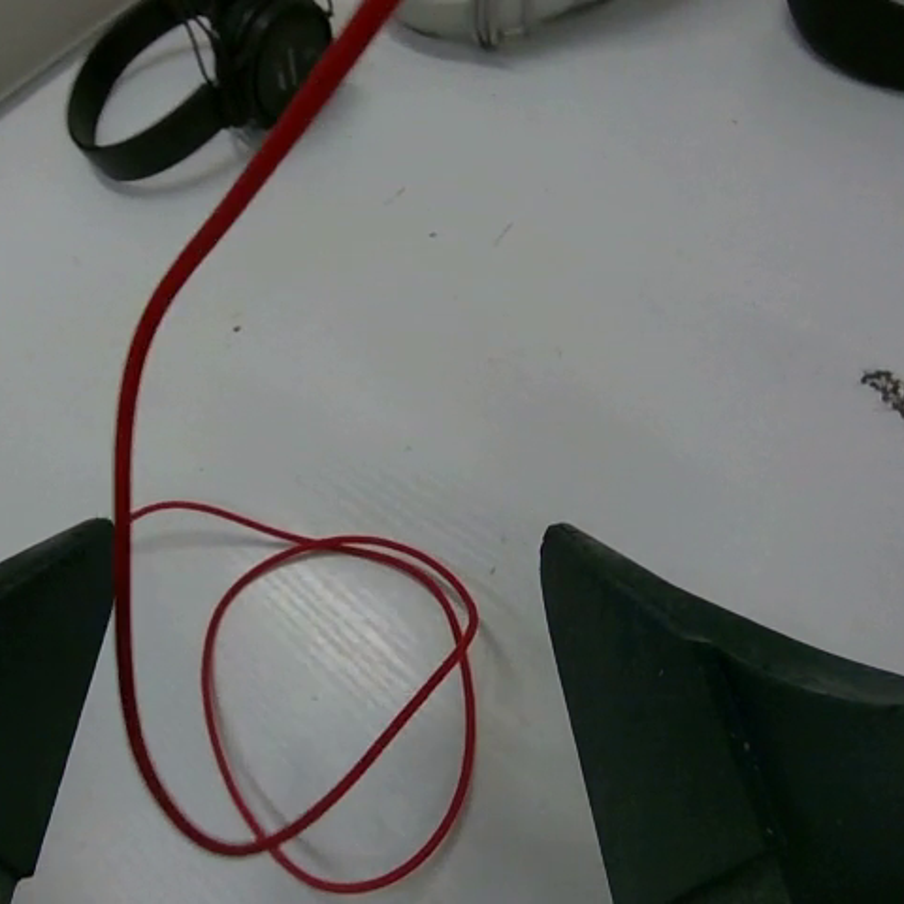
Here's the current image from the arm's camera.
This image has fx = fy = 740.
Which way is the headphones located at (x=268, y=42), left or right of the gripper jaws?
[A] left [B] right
A
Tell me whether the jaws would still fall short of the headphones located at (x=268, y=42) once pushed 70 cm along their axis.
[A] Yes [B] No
B
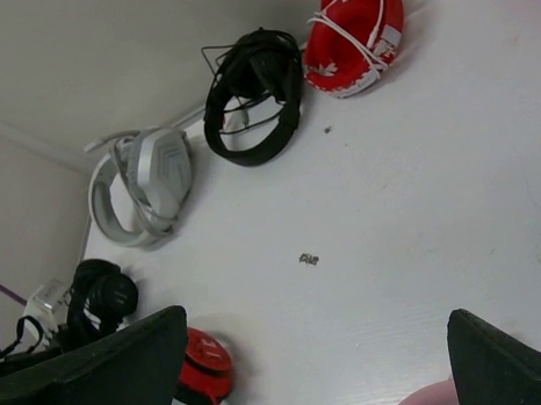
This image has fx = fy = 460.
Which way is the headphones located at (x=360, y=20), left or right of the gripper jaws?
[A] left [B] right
B
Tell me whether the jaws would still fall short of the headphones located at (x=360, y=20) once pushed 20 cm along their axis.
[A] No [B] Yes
B
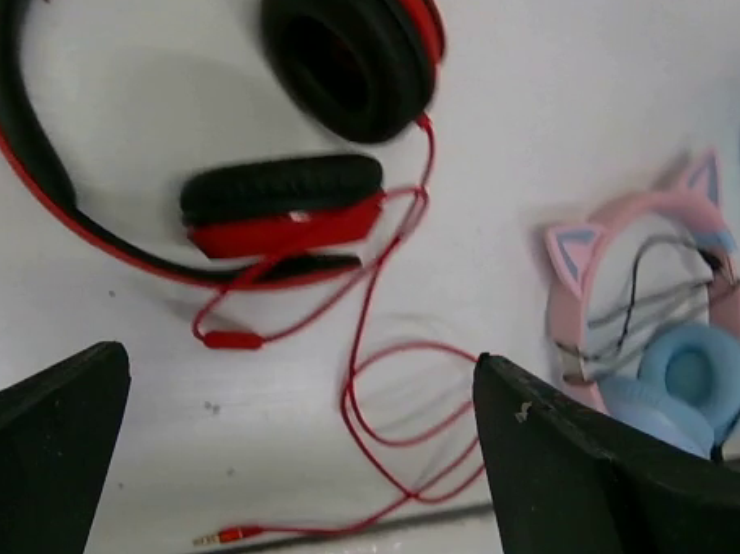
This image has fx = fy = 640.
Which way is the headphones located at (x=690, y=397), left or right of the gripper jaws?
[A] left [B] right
B
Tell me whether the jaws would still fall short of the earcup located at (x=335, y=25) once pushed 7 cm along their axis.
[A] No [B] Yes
B
